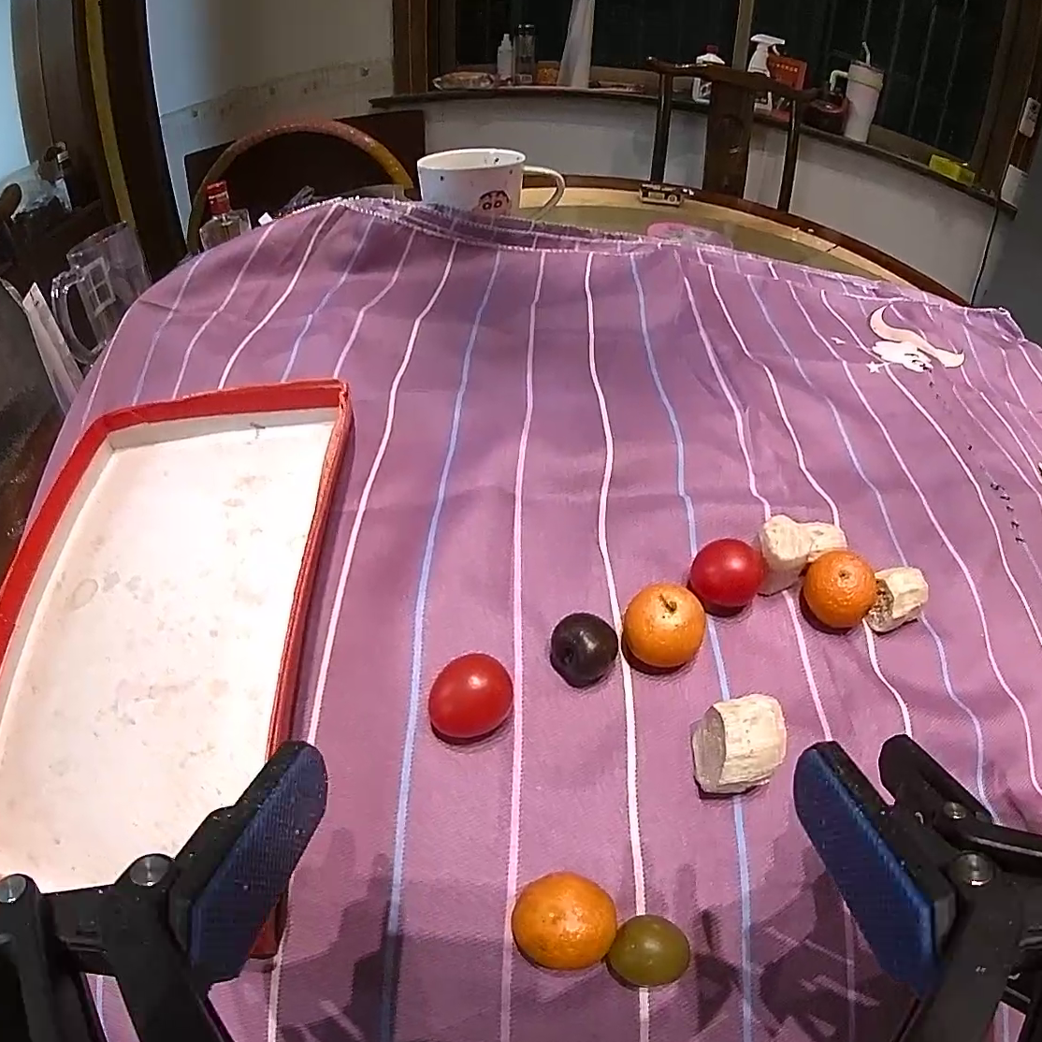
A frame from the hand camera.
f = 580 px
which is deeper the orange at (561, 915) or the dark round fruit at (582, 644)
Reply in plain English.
The dark round fruit is more distant.
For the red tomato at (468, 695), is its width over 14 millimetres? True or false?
true
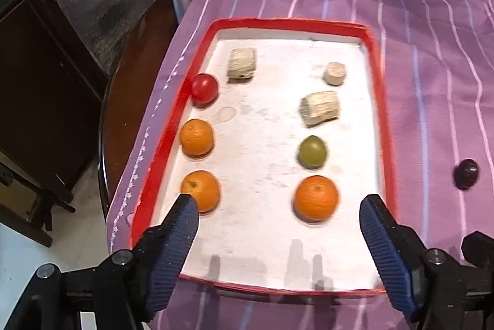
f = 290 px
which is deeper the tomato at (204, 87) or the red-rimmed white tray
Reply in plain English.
The tomato is more distant.
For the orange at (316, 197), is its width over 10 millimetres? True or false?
true
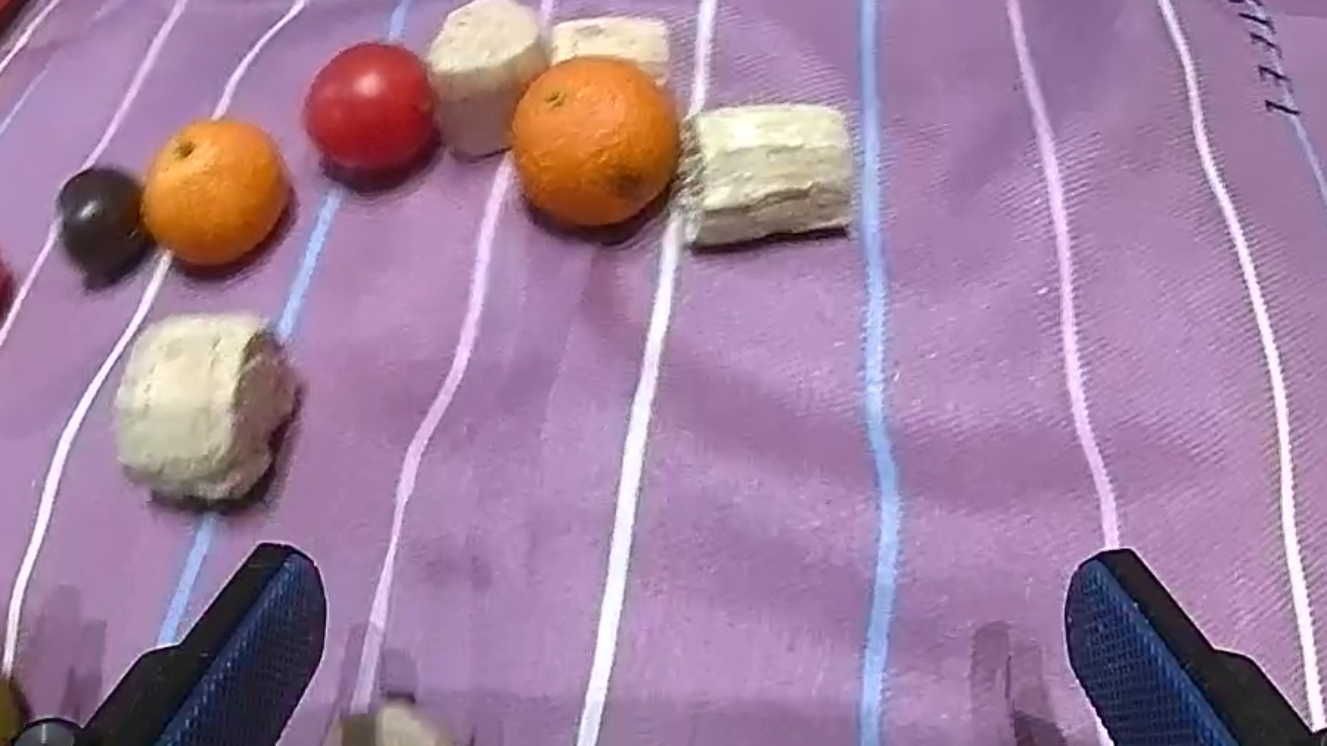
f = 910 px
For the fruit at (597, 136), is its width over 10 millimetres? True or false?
true
